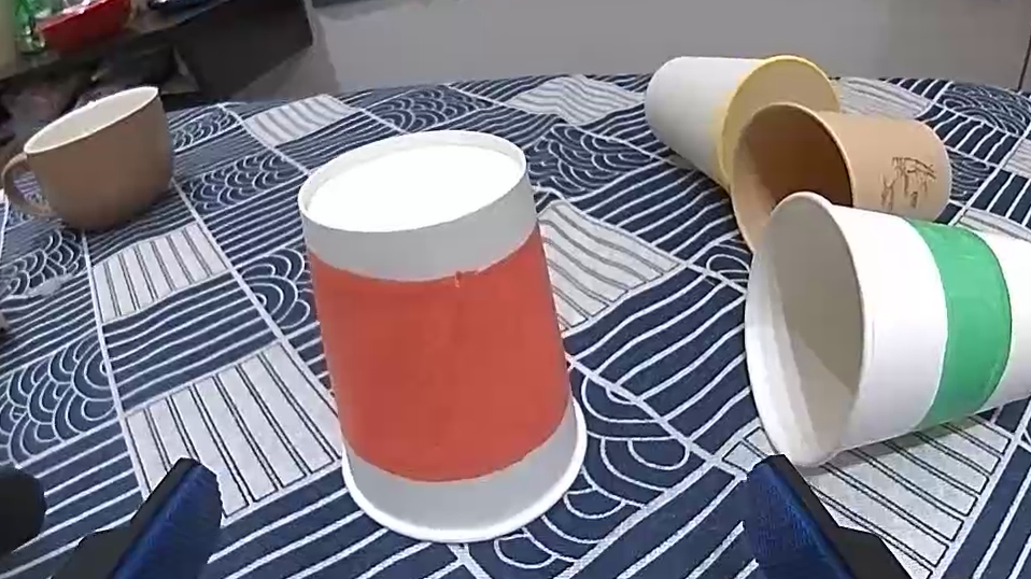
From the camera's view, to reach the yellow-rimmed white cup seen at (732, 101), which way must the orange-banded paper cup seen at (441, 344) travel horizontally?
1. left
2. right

2.

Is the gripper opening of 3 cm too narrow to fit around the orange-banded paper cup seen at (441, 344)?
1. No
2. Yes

2.

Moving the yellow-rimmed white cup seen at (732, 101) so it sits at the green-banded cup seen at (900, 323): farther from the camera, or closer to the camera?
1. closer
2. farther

1.

